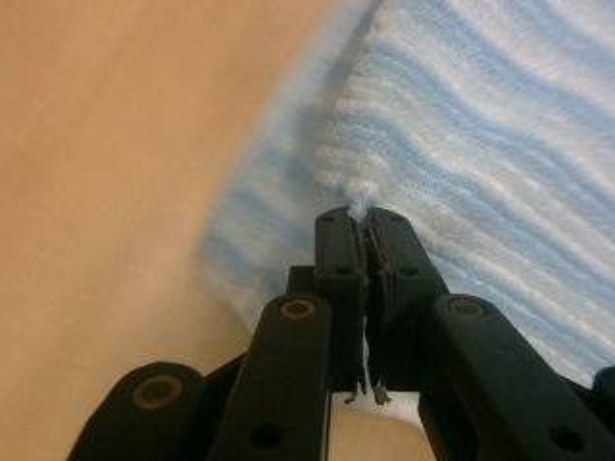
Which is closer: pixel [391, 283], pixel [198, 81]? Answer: It's pixel [391, 283].
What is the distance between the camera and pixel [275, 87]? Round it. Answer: Its depth is about 6 inches.
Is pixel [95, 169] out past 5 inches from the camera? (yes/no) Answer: yes
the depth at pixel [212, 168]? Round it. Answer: 6 inches from the camera.
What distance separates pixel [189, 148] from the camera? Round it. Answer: About 6 inches.
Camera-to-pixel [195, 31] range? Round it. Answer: Roughly 6 inches from the viewpoint.
